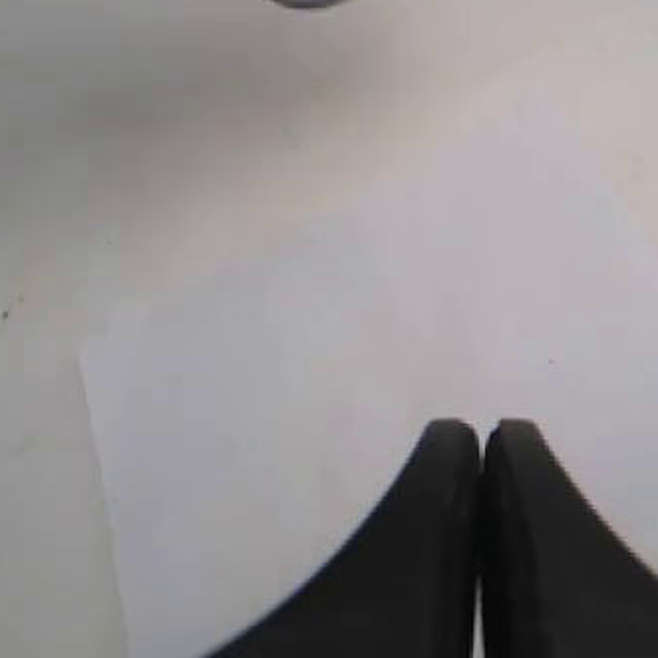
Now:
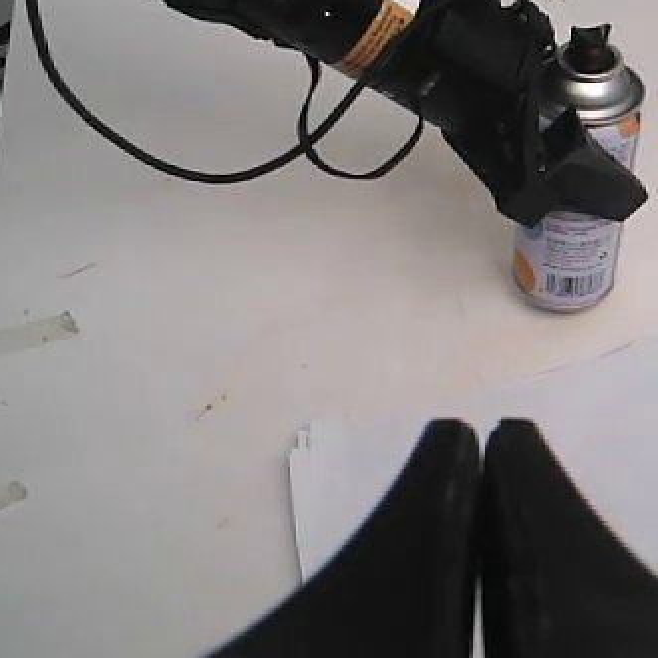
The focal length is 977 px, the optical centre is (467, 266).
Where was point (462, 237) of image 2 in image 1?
[287, 48]
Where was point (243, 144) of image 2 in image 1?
[41, 6]
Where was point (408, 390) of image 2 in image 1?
[228, 243]
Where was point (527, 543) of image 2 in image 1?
on the gripper
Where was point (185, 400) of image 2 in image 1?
out of view
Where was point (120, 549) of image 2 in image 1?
out of view
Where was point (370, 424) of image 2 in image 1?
[182, 293]
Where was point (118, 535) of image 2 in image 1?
out of view
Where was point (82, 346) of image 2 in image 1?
out of view
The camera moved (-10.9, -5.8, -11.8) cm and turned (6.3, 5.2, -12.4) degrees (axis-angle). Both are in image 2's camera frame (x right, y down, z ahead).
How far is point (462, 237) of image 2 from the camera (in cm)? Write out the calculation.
Same point in image 1: (287, 48)
Lens distortion: small
Without the rotation = (287, 48) rotated by (-6.3, -5.2, 12.4) degrees = (239, 112)
Disparity in x = 239 − 462 = -223 px
Pixels from centre = 239 − 467 = -228 px
Depth = (focal length × move right − pixels from centre × move ahead) ÷ disparity = (977 × (-10.9) − (-228) × (-11.8)) ÷ (-223) = (-10649.3 − 2690.4) ÷ (-223) = -13339.7 ÷ (-223) = 59.8 cm
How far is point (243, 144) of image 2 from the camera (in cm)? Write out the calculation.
Same point in image 1: (41, 6)
Lens distortion: small
Without the rotation = (41, 6) rotated by (-6.3, -5.2, 12.4) degrees = (2, 14)
Disparity in x = 2 − 243 = -241 px
Pixels from centre = 2 − 467 = -465 px
Depth = (focal length × move right − pixels from centre × move ahead) ÷ disparity = (977 × (-10.9) − (-465) × (-11.8)) ÷ (-241) = (-10649.3 − 5487) ÷ (-241) = -16136.3 ÷ (-241) = 67.0 cm
